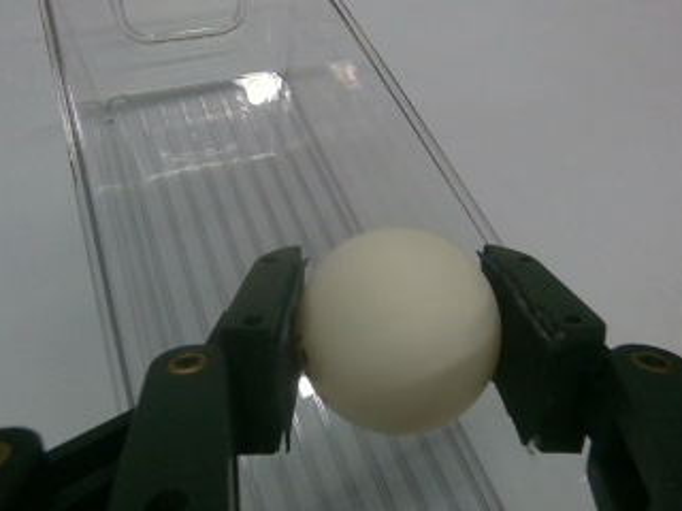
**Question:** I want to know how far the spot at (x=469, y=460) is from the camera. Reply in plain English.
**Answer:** The spot at (x=469, y=460) lies at roughly 168 mm from the camera.

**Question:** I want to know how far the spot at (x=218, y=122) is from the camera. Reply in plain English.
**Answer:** The spot at (x=218, y=122) lies at roughly 233 mm from the camera.

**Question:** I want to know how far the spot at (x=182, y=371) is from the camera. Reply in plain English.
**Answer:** The spot at (x=182, y=371) lies at roughly 68 mm from the camera.

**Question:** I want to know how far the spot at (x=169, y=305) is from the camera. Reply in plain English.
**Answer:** The spot at (x=169, y=305) lies at roughly 184 mm from the camera.

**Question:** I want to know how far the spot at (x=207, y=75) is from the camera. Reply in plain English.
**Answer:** The spot at (x=207, y=75) lies at roughly 248 mm from the camera.

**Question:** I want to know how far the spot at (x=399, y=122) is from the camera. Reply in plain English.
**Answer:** The spot at (x=399, y=122) lies at roughly 251 mm from the camera.

